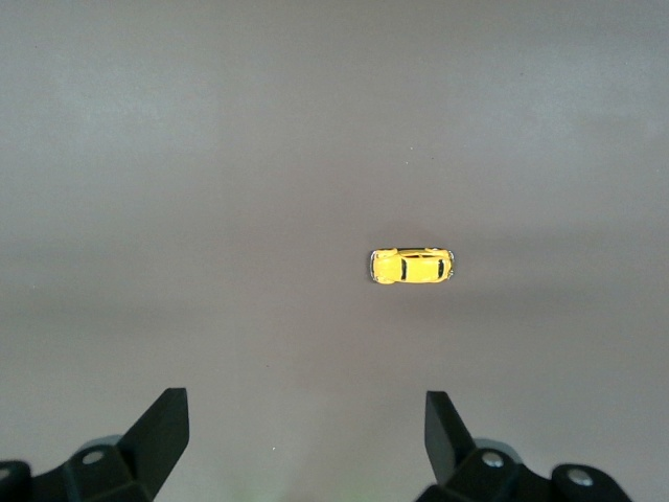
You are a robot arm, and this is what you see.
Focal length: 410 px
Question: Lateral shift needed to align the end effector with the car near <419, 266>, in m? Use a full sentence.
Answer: Taken left-right from the claw, the car near <419, 266> is located 0.12 metres to the right.

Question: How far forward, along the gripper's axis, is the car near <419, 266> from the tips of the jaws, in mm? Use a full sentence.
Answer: Measured along the approach axis, the fingertips are short of the car near <419, 266> by 367 millimetres.

